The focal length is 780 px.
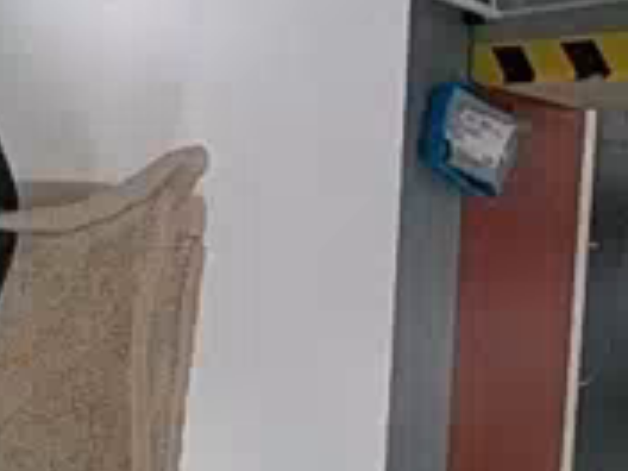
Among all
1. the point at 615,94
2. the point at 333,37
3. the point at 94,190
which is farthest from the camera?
the point at 615,94

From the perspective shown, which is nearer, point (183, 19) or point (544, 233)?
point (183, 19)

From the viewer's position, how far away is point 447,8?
6.523 ft

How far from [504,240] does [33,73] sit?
7.303 ft

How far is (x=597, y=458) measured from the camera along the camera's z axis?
10.454 feet

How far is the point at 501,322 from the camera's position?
2410mm

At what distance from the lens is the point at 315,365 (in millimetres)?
384

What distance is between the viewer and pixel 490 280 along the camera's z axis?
7.645 ft

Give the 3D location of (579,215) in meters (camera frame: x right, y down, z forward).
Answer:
(0.953, -0.072, 2.833)

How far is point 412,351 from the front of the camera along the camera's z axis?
6.584 feet

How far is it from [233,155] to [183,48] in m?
0.051

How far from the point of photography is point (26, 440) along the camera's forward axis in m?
0.252

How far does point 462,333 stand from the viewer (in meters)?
2.212

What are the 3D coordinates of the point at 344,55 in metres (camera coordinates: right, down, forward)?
(0.014, -0.089, 0.380)

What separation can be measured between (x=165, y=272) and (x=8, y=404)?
0.073 meters

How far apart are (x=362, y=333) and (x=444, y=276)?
5.684 ft

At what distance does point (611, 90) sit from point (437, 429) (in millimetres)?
1068

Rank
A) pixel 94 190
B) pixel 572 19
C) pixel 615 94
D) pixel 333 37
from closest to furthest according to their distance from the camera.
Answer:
pixel 94 190 < pixel 333 37 < pixel 572 19 < pixel 615 94

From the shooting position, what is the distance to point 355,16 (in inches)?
15.09

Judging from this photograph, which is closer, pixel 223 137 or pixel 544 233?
pixel 223 137

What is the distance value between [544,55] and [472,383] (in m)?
0.950

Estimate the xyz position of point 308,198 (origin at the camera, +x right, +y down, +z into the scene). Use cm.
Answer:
(-0.3, -1.8, 37.0)
